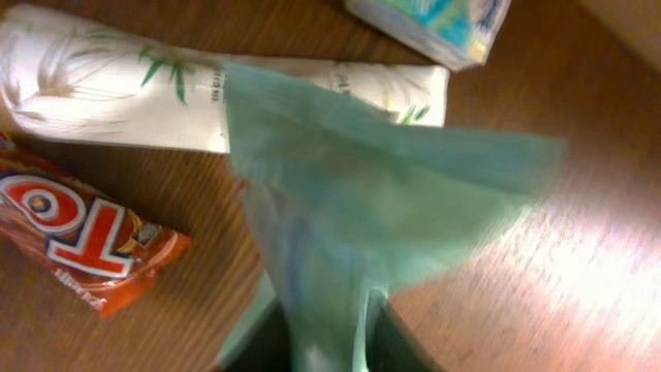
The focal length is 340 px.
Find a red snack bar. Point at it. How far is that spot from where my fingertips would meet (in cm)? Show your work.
Where the fingertips would meet: pixel (326, 307), depth: about 9.5 cm
Red snack bar: pixel (104, 251), depth: about 15.6 cm
Forward = object depth - fingertip depth = 15.6 - 9.5 = 6.1 cm
Right of the fingertips: about -10.4 cm
Down from the fingertips: about -0.3 cm
Distance = sqrt(forward^2 + right^2 + down^2) = sqrt(6.1^2 + (-10.4)^2 + (-0.3)^2) = 12.1 cm
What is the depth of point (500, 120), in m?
0.209
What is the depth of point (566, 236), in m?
0.229
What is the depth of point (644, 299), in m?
0.249
